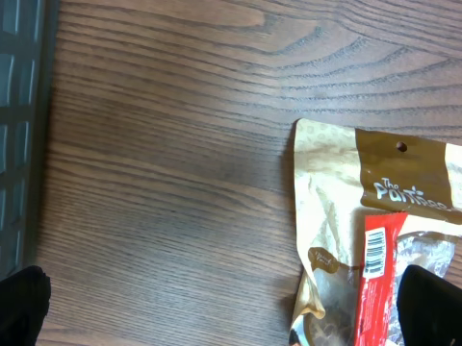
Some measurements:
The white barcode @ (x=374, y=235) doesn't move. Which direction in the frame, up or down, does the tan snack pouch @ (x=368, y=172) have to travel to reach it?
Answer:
Down.
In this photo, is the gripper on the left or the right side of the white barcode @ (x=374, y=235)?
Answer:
Left.
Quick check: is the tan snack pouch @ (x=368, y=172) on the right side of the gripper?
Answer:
Yep.
